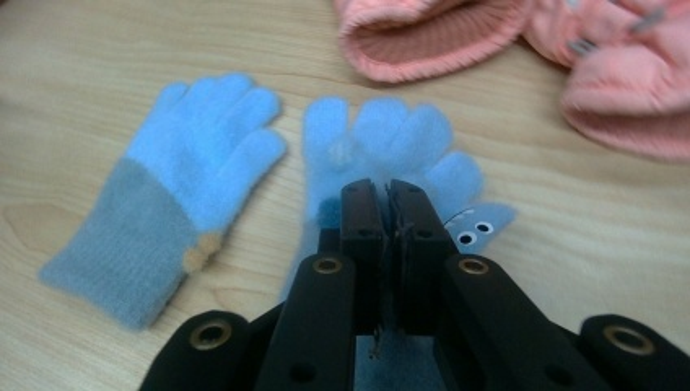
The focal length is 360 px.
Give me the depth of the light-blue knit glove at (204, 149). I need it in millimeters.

173 mm

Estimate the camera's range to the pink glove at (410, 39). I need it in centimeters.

17.6 cm

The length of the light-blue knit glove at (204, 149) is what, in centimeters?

13.0 cm

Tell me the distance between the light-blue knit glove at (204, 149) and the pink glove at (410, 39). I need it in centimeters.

11.6 cm

